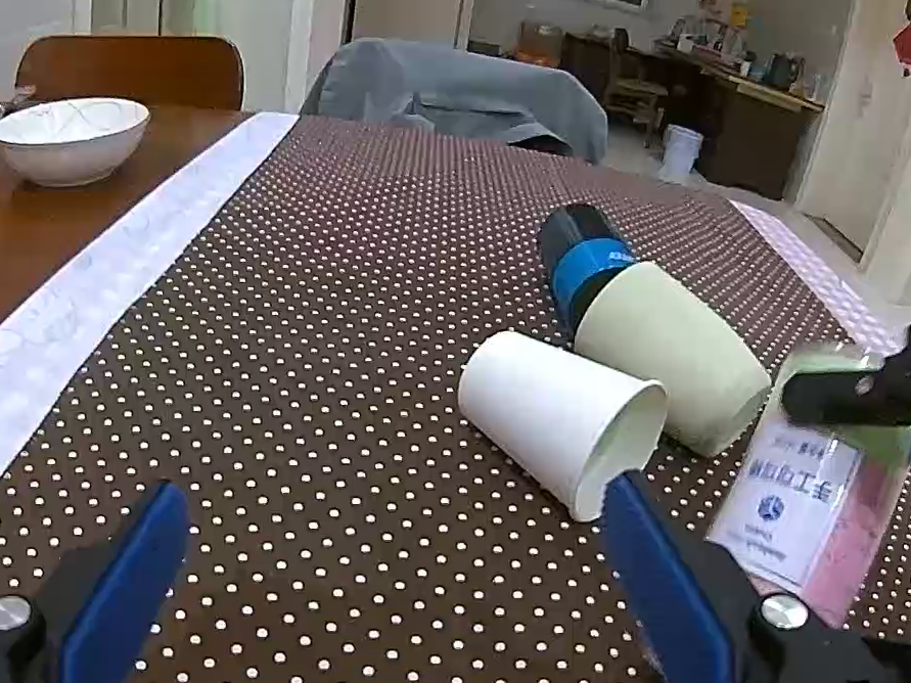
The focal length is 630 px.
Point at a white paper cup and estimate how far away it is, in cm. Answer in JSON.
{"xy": [556, 431], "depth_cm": 26.6}
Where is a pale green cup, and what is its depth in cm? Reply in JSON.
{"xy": [669, 355], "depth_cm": 31.7}
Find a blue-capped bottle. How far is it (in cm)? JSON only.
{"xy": [582, 253], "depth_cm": 41.3}
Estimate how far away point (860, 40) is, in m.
2.887
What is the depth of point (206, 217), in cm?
51.1
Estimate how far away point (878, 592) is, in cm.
24.1
